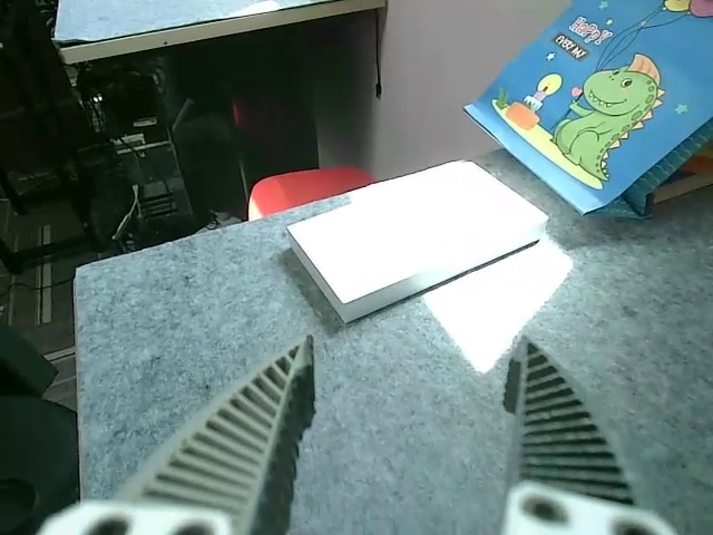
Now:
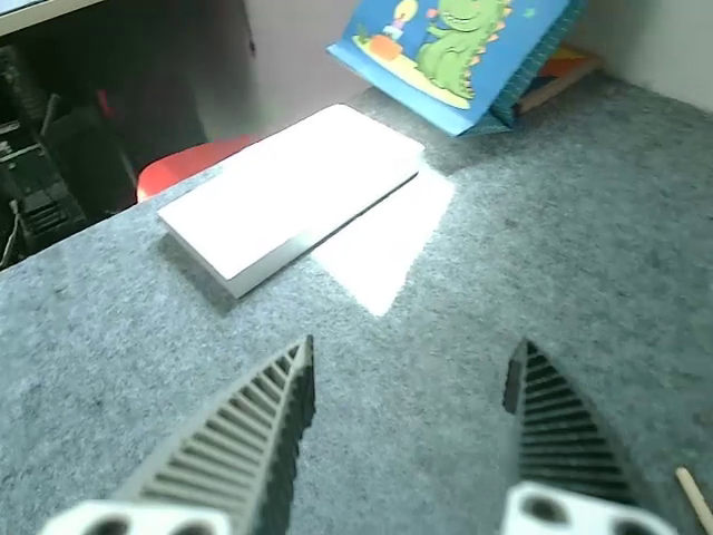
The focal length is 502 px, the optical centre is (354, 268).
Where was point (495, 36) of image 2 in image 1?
[640, 124]
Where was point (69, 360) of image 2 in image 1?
[187, 342]
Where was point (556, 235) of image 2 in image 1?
[677, 335]
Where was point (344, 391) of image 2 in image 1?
[436, 438]
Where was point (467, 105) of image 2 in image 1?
[599, 185]
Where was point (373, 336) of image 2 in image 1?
[473, 391]
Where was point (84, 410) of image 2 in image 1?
[193, 390]
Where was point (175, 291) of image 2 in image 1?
[289, 302]
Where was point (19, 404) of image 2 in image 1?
[139, 369]
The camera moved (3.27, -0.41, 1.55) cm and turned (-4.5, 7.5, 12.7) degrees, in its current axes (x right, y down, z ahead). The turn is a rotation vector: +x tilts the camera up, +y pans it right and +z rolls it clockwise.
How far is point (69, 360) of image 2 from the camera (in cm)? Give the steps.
In image 1: (187, 342)
Lens distortion: small
Without the rotation = (187, 342) rotated by (4.5, -7.5, -12.7) degrees = (131, 349)
Shift in x = 131 - 69 = 62 px
Pixels from centre = 131 - 354 = -223 px
Depth = (focal length · move right - pixels from centre · move ahead) / shift = (502 · 3.27 - (-223) · 1.55) / 62 = (1641.54 - (-345.65)) / 62 = 1987.19 / 62 = 32.1 cm
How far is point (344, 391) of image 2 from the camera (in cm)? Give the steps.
In image 1: (436, 438)
Lens distortion: small
Without the rotation = (436, 438) rotated by (4.5, -7.5, -12.7) degrees = (399, 379)
Shift in x = 399 - 344 = 55 px
Pixels from centre = 399 - 354 = 45 px
Depth = (focal length · move right - pixels from centre · move ahead) / shift = (502 · 3.27 - 45 · 1.55) / 55 = (1641.54 - 69.75) / 55 = 1571.79 / 55 = 28.6 cm
